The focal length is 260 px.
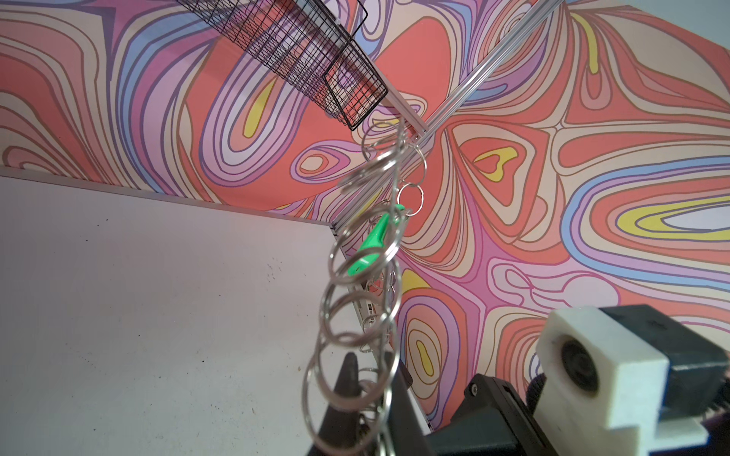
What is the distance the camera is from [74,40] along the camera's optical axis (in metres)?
0.344

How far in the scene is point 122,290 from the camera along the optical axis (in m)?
0.385

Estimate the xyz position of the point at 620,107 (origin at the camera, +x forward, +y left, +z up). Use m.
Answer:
(0.564, -0.559, 0.242)

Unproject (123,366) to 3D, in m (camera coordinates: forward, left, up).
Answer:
(0.336, 0.321, -0.176)

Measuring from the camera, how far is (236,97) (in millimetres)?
497

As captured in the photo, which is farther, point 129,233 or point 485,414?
point 129,233

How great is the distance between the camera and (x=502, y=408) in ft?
0.469

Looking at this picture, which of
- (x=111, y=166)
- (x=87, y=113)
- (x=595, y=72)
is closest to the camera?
(x=87, y=113)

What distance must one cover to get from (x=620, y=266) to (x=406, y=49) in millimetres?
646

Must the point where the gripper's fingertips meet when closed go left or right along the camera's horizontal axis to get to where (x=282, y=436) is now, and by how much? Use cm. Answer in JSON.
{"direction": "left", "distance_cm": 13.7}

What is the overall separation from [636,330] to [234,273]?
0.586m

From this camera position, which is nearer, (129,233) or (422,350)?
(129,233)

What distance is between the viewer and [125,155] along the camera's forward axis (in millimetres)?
469

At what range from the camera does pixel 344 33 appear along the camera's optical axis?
1.537 ft

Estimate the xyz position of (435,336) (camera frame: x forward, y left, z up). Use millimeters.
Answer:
(750, -199, -310)

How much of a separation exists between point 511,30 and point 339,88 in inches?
20.94

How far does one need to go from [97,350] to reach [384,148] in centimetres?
73.2

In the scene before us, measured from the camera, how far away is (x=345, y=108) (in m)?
0.633

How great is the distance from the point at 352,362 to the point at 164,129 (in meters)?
0.574

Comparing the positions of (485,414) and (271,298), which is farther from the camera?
(271,298)

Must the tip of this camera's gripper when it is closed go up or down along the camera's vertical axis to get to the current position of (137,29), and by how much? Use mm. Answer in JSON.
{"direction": "up", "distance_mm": 311}

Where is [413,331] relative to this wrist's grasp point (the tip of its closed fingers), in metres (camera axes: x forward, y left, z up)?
(0.697, -0.145, -0.261)

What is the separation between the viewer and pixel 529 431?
0.136m

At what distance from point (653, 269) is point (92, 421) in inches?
36.24

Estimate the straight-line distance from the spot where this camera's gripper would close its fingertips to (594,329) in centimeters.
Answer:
9.2

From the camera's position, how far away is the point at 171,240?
487 mm

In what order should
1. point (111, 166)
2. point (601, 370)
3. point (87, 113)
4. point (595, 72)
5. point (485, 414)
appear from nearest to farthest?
point (601, 370) < point (485, 414) < point (87, 113) < point (111, 166) < point (595, 72)
